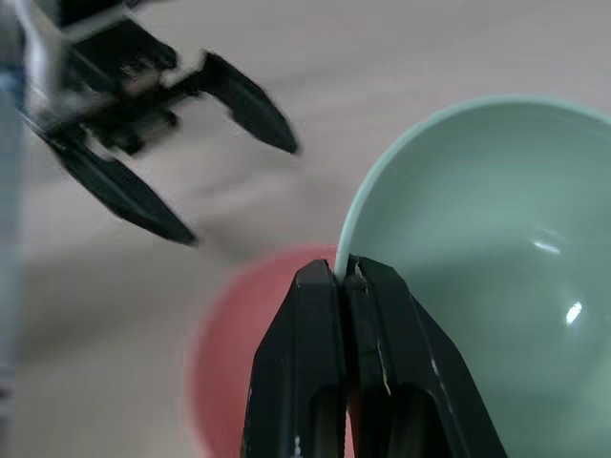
### Using depth, how far is pixel column 509, row 317 from pixel column 397, row 307?
[a] 42 millimeters [b] 10 millimeters [c] 84 millimeters [d] 21 millimeters
c

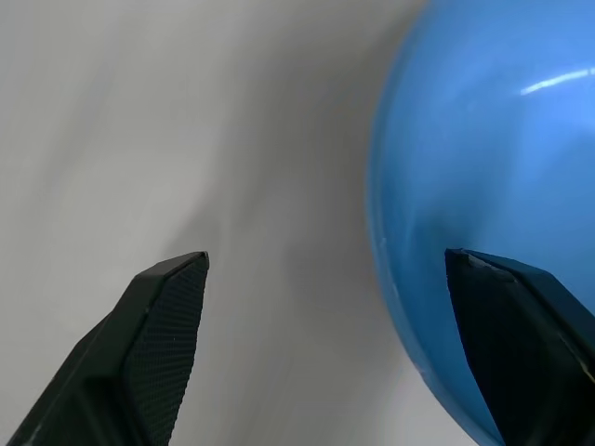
### Using depth, how far is pixel column 184, row 235 from pixel column 333, row 76?
[a] 44 millimeters [b] 80 millimeters [c] 146 millimeters [d] 263 millimeters
b

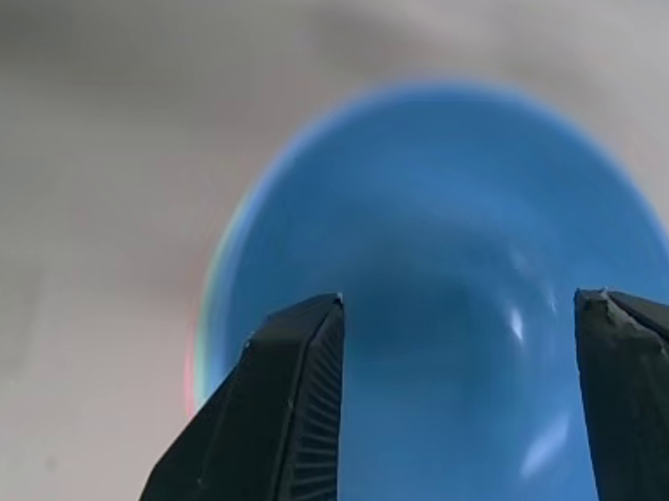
### Using depth, how far is pixel column 519, row 234 from pixel column 383, row 28?
[a] 96 millimeters [b] 199 millimeters [c] 46 millimeters
a

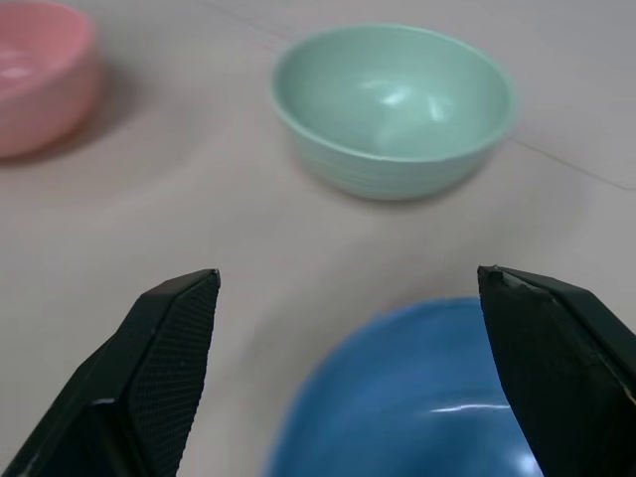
### Using depth, how far is pixel column 289, row 320 from pixel column 367, row 88?
[a] 163 millimeters [b] 349 millimeters
a

